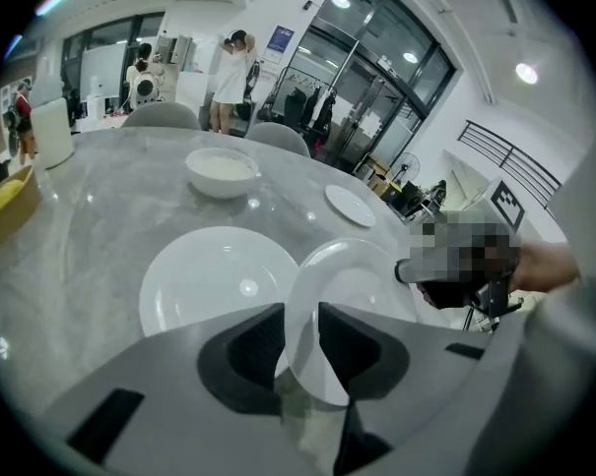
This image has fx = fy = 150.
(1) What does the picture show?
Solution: A gripper holds a white plate over a shiny grey table with other white dishes, while people stand in the room behind.
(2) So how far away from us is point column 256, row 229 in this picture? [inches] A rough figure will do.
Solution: Approximately 8 in
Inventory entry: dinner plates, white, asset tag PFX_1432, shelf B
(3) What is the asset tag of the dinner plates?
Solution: The asset tag is PFX_1432.
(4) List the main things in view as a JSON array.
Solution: ["white plates", "white bowl", "round table", "chairs", "people", "clothes rack", "glass doors", "fan", "railing", "ceiling lights", "gripper"]
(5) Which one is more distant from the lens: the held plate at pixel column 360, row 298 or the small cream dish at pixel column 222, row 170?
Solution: The small cream dish
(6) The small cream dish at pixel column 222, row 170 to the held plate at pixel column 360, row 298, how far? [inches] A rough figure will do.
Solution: Approximately 10 in
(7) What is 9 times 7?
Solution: It's 63.
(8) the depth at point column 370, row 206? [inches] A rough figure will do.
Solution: Approximately 18 in
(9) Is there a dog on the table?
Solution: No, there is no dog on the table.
